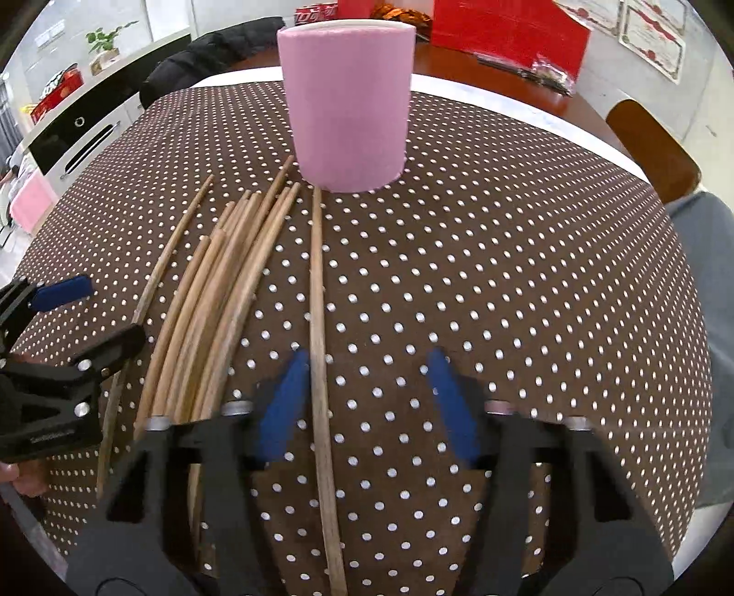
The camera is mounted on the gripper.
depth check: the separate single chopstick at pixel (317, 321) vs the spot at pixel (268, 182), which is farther spot at pixel (268, 182)
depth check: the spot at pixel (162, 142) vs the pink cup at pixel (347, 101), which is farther spot at pixel (162, 142)
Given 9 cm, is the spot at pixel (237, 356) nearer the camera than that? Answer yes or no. No.
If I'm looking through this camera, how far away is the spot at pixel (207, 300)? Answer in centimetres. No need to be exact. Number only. 14
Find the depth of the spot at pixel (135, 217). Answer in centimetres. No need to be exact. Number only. 19
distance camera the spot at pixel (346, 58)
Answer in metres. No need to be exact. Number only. 0.12
